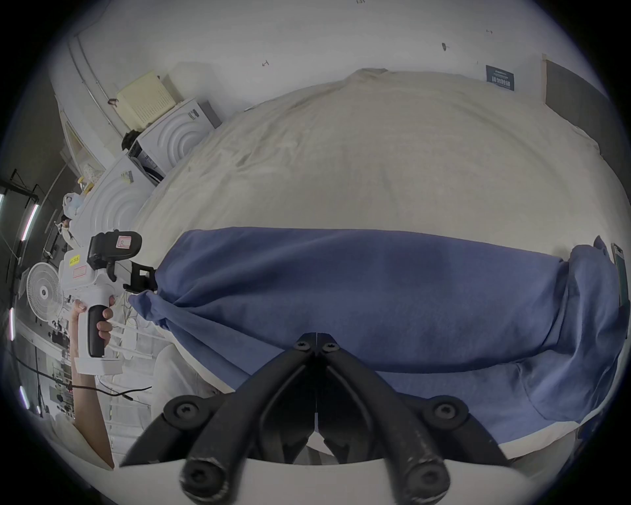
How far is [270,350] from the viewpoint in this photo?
13.1 cm

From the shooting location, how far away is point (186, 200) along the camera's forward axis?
379 millimetres

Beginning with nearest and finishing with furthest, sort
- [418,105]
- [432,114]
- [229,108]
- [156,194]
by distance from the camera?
[432,114] → [418,105] → [156,194] → [229,108]

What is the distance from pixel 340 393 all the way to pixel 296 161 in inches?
12.11

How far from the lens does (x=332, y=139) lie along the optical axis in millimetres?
290

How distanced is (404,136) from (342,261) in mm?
241

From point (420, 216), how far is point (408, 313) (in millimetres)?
98

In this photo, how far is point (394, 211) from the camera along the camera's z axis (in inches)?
7.01

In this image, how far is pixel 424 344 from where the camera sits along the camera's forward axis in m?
0.108

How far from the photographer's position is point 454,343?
0.329ft

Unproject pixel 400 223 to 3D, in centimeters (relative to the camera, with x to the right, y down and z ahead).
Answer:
(8.3, -2.9, 16.9)

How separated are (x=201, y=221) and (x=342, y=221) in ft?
0.841

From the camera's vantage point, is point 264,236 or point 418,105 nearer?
point 264,236

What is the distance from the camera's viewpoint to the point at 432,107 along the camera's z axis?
27.3 centimetres

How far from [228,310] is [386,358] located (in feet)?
0.483

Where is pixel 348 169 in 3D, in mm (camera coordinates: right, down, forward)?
(44, -112, 234)

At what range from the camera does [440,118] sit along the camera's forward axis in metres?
0.241

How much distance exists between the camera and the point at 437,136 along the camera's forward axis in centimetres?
21.8

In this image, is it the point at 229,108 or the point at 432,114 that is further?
the point at 229,108

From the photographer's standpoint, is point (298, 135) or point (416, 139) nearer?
point (416, 139)

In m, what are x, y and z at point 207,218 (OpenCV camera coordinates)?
(-0.190, -0.061, 0.292)

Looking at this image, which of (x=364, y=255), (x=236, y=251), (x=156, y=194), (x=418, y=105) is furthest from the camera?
(x=156, y=194)

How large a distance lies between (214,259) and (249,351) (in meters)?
0.118
